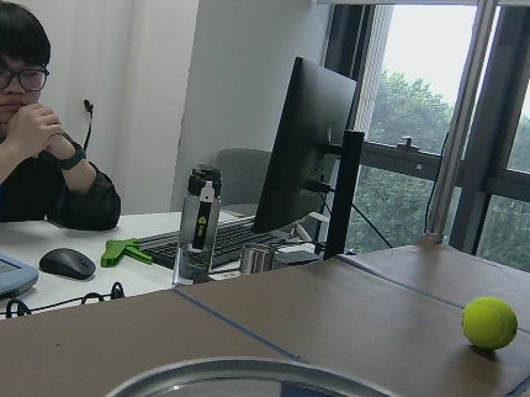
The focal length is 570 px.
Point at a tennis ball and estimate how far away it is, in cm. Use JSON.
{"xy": [489, 323], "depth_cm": 72.2}
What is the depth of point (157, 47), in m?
2.481
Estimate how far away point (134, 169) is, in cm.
263.5
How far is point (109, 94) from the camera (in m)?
2.628
